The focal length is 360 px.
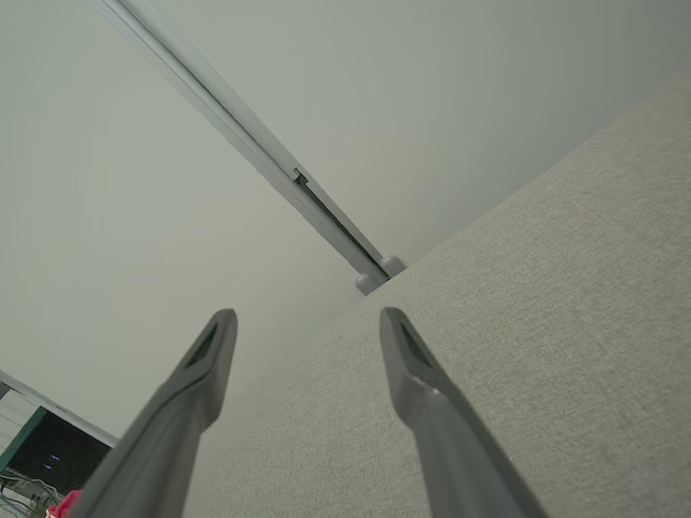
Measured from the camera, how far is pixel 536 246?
0.307 m

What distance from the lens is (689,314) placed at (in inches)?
7.64

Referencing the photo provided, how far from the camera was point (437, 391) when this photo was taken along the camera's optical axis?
81mm

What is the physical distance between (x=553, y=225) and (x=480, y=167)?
0.408 m

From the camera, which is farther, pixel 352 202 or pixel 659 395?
pixel 352 202

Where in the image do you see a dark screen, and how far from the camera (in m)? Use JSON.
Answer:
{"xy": [50, 450], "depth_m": 1.320}

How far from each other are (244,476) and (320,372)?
0.413ft

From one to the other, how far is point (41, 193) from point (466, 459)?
92.2 centimetres

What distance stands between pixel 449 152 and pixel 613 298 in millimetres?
496

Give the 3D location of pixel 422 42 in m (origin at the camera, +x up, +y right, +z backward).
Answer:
(0.352, 0.124, -0.587)

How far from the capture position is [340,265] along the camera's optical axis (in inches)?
30.69

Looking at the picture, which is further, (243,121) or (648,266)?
(243,121)

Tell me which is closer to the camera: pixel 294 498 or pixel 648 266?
pixel 648 266

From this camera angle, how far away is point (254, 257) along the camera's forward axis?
766 mm

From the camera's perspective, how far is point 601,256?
255 mm

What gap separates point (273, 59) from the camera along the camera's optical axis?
0.591m

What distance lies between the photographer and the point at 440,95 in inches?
24.65

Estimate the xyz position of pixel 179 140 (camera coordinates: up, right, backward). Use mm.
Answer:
(229, -320, -647)
